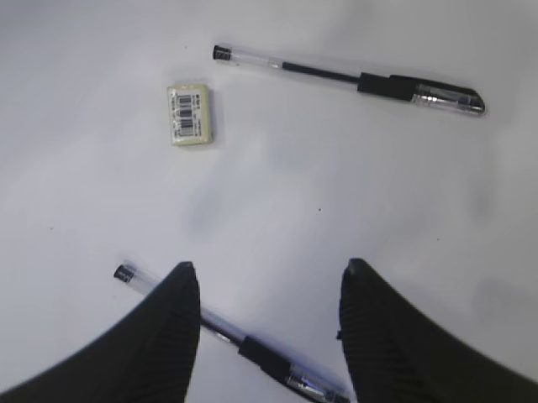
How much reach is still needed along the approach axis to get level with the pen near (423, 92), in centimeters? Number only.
12.6

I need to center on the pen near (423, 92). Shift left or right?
right

